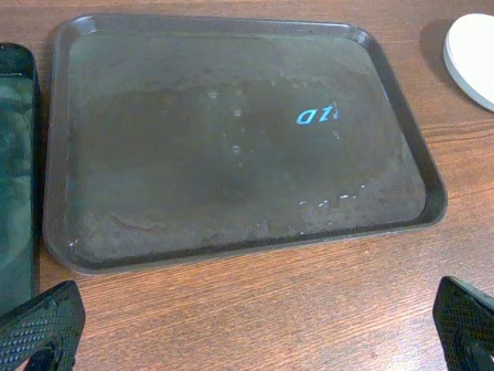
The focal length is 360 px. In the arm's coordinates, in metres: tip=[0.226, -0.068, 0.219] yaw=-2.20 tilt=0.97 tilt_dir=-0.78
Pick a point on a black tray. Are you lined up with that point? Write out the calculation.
Black tray: pixel (202, 170)
Spot straight below the gripper: (198, 343)
Error right in the image ≈ -0.010 m
Error up in the image ≈ 0.160 m
Image right, in the arm's axes = (cos(yaw), sin(yaw)) = (cos(-2.20), sin(-2.20)) = (-0.589, -0.808)
Image up, in the arm's axes = (-sin(yaw), cos(yaw)) = (0.808, -0.589)
Move = error right * image right + error up * image up = -0.010 * (-0.589, -0.808) + 0.160 * (0.808, -0.589) = (0.135, -0.086) m
Target = tip + move = (0.226, -0.068) + (0.135, -0.086) = (0.361, -0.154) m
Length of the move = sqrt(0.135^2 + (-0.086)^2) = 0.160 m
Lined up (within 0.02 m)? 0.160 >= 0.02, so no
